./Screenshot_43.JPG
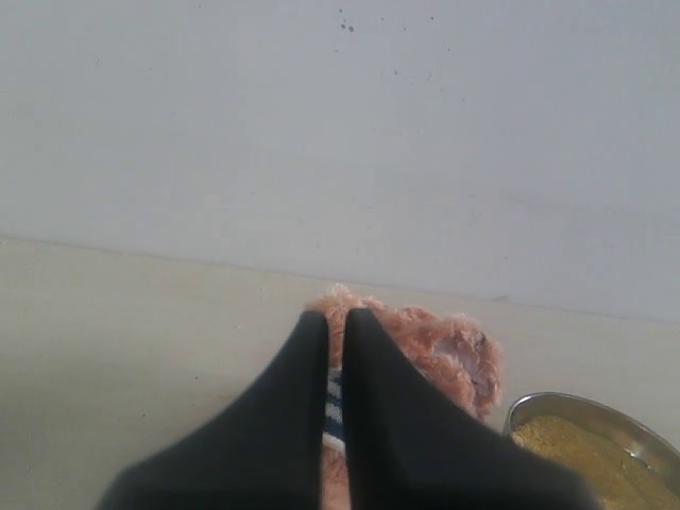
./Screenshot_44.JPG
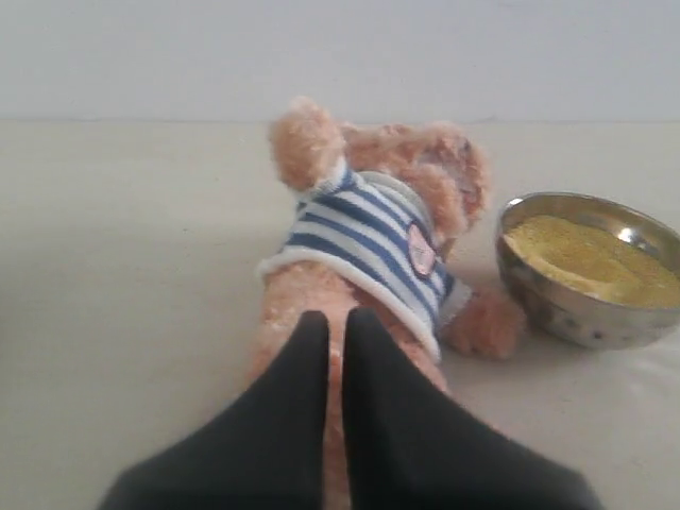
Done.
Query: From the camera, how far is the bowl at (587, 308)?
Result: 34.2 centimeters.
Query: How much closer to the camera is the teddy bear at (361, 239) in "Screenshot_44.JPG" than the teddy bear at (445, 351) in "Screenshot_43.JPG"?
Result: 8.6 centimeters.
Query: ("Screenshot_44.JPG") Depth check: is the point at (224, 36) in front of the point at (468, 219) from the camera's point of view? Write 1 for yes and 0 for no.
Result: 0
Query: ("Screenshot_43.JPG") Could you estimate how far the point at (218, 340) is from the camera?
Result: 54.8 centimeters.
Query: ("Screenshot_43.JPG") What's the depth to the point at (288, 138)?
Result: 64.3 centimeters.
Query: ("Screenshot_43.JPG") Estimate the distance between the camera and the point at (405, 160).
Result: 66.0 centimeters.
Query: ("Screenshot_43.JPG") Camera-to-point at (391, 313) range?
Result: 41.9 centimeters.
